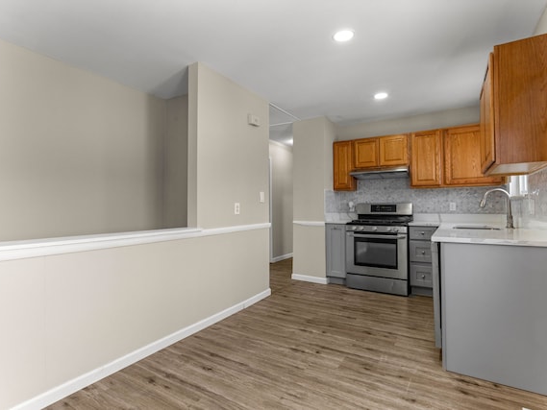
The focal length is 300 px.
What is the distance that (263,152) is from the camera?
381 centimetres

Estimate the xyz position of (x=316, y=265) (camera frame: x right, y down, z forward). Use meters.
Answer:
(0.66, 0.93, 4.62)

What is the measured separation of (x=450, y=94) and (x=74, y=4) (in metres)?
3.87

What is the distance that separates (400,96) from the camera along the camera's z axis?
12.3ft

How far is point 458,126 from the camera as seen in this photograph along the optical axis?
4182 mm

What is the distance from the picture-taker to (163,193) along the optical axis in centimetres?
373

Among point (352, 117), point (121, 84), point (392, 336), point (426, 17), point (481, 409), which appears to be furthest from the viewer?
point (352, 117)

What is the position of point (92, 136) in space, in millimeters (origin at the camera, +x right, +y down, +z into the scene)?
(-1828, -689, 2952)

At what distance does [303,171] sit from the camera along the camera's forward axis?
474 cm

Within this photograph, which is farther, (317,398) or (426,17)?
(426,17)

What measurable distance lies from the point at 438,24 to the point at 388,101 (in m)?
1.66

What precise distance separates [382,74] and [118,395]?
352 cm

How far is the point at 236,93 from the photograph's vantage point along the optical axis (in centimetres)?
332

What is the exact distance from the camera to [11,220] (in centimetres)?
232

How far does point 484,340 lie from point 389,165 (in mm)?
2830

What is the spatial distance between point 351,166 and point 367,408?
11.5 feet

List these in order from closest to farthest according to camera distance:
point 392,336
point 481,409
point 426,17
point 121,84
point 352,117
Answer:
point 481,409
point 426,17
point 392,336
point 121,84
point 352,117

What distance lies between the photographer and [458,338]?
2.09 meters

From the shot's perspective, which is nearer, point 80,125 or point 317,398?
point 317,398

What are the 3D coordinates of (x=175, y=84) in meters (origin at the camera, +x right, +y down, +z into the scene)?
(-1.10, -1.34, 3.30)

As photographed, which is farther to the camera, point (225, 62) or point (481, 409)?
point (225, 62)

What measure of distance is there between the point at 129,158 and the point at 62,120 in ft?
2.48

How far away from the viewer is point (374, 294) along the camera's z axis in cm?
405
